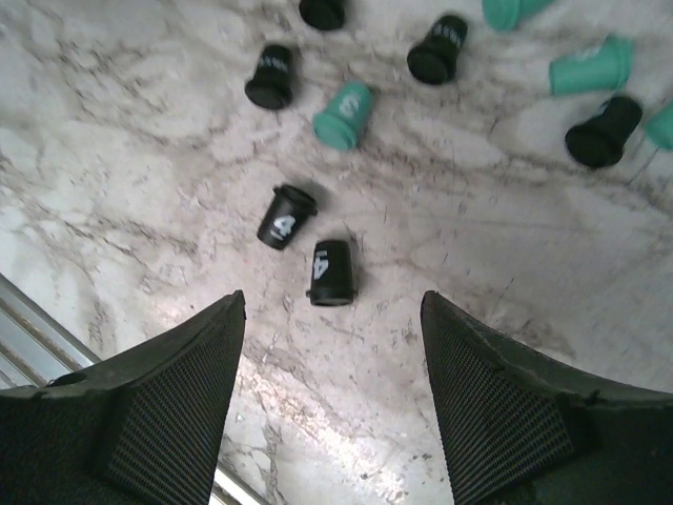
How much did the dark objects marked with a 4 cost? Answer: The photo doesn't show what they cost, so I can't tell.
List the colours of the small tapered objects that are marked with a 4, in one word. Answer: Black
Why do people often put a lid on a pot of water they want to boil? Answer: A lid keeps the heat in, so the water boils sooner.
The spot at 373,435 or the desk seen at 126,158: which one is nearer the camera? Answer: the spot at 373,435
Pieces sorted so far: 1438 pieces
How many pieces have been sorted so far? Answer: So far, 1438 pieces have been sorted.
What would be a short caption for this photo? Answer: Black and green pieces on marbled surface
